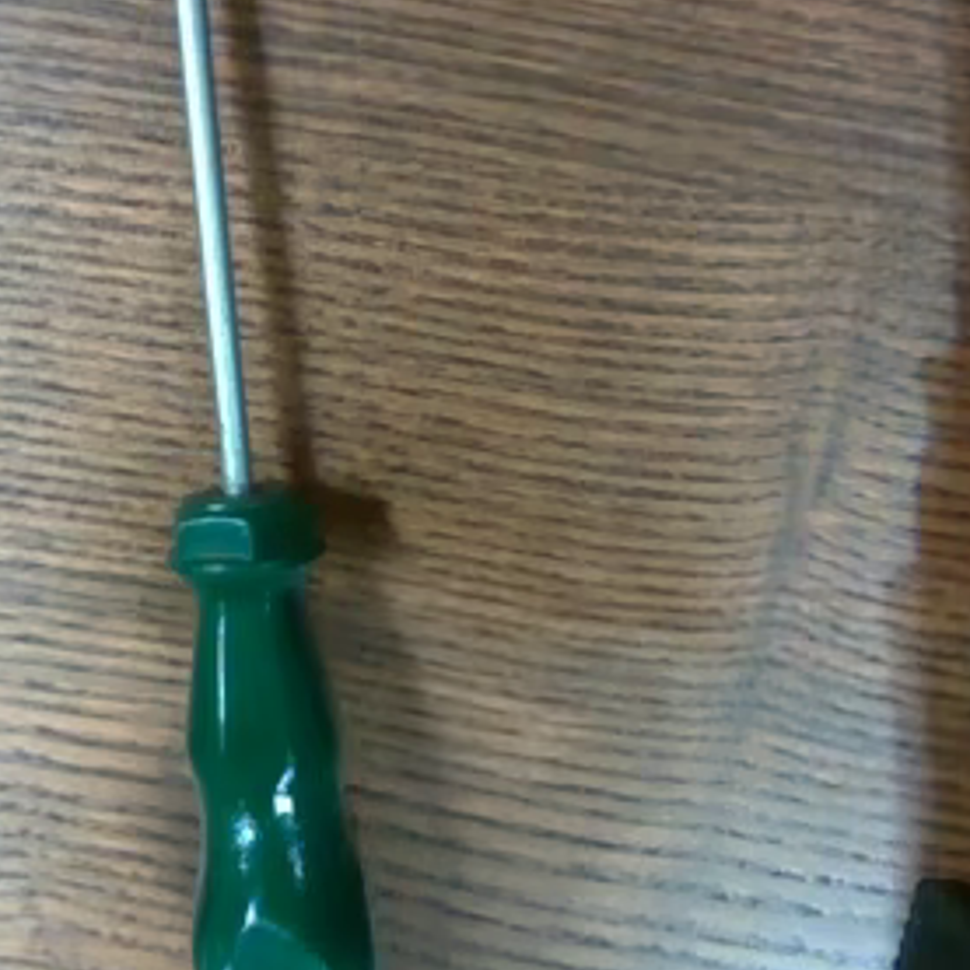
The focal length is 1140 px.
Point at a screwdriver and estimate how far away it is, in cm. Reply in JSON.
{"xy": [285, 943], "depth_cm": 11.4}
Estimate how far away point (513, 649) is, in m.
0.124
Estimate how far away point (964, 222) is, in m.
0.112
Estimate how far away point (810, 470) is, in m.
0.118
